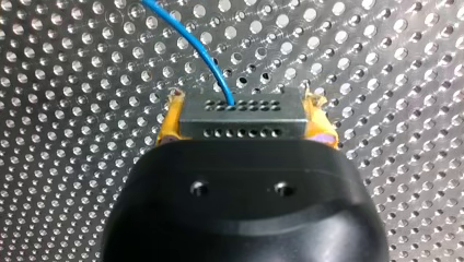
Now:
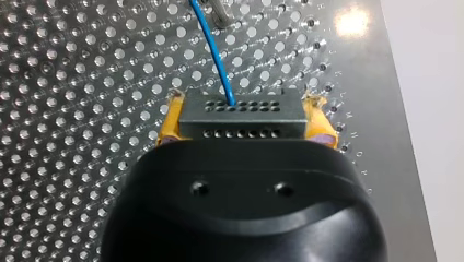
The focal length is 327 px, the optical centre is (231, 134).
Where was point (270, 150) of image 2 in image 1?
on the gripper
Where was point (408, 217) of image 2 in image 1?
out of view
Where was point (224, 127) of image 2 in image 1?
moved
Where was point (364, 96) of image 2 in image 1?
out of view
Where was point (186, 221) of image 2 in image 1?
on the gripper
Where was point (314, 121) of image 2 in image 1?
moved
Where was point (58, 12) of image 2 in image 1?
out of view
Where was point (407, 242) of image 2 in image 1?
out of view
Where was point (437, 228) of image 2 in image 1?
out of view
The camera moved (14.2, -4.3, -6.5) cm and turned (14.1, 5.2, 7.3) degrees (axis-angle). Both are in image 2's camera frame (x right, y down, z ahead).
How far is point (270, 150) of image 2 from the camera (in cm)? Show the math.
In image 1: it moves with the camera, so can't triangulate
Depth by eye ≈ 9.0 cm
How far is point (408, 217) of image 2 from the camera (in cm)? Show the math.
In image 1: out of view, so can't triangulate
Depth by eye ≈ 32.9 cm
